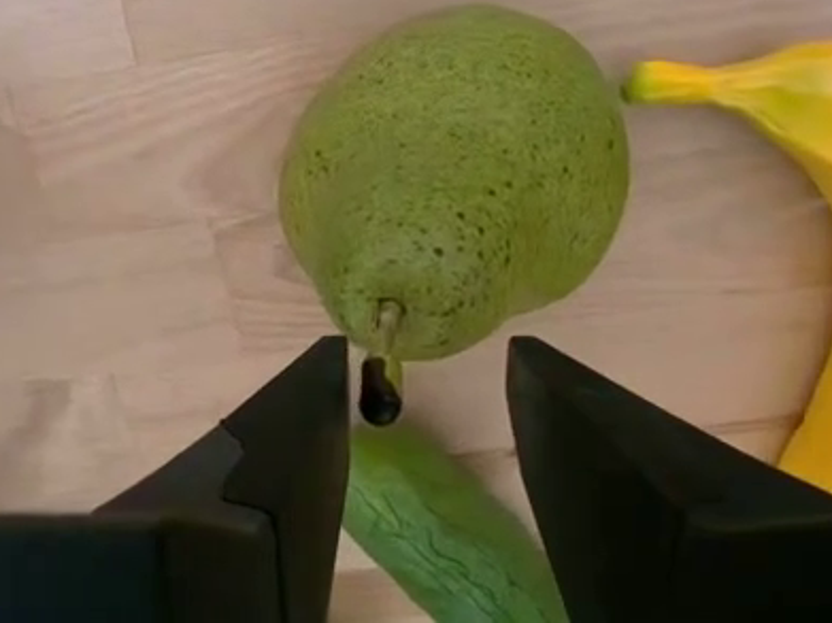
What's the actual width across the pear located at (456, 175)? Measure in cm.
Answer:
roughly 7.7 centimeters
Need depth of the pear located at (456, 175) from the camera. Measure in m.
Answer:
Maybe 0.122 meters.
